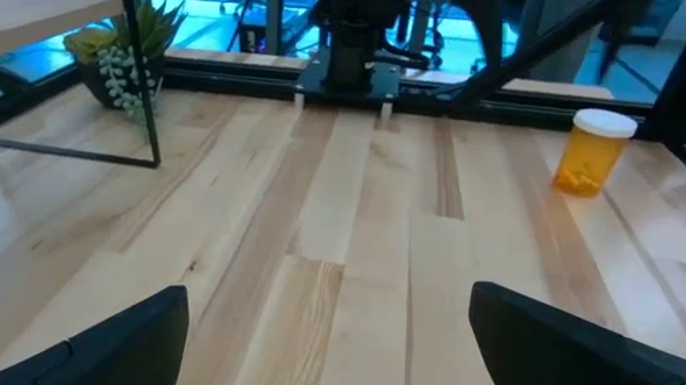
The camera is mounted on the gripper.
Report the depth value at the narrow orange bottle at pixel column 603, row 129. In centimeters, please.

About 36.0 cm.

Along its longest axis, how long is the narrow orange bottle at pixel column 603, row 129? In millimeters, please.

About 74 mm.

